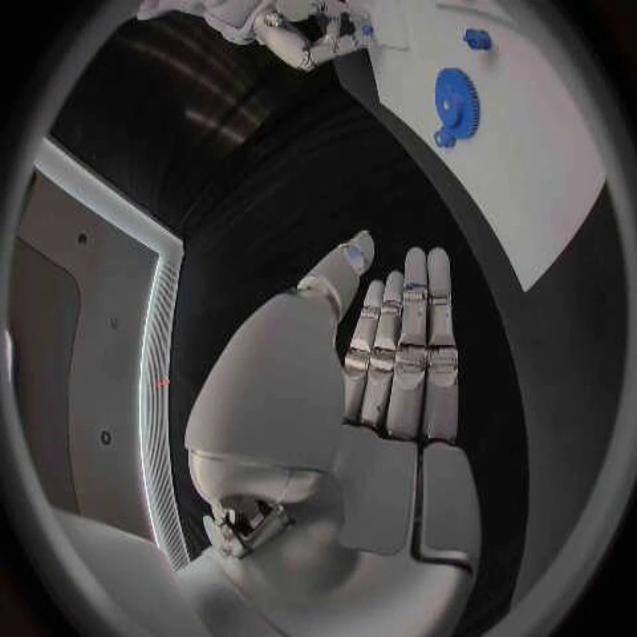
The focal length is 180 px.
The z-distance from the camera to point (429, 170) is 234 mm.
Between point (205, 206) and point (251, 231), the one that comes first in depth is point (251, 231).
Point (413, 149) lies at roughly 249 mm from the camera.
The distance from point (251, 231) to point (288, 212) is 312 mm.
